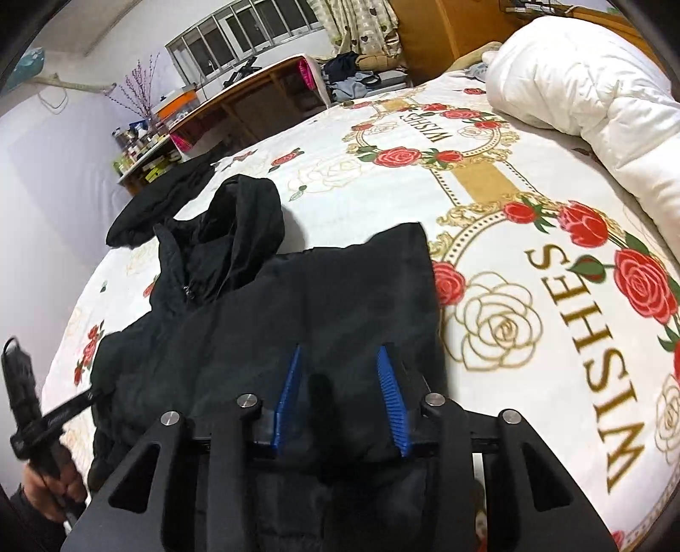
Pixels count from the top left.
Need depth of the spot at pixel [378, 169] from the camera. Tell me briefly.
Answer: 440mm.
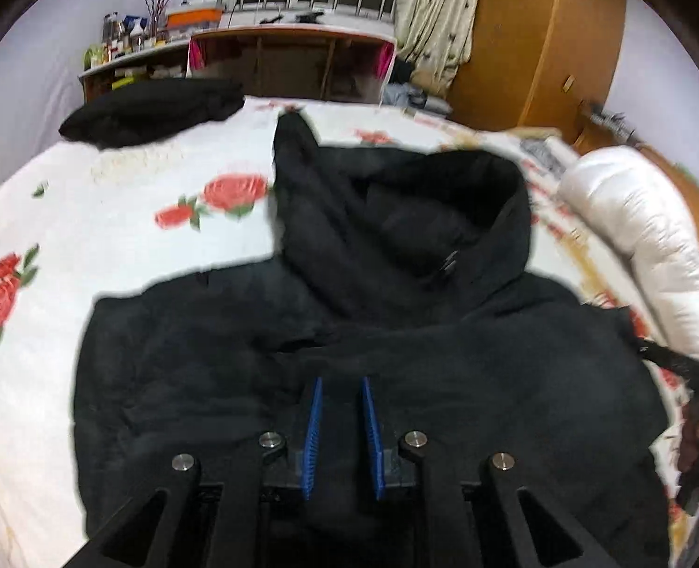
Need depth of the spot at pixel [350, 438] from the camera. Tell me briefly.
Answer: 99mm.
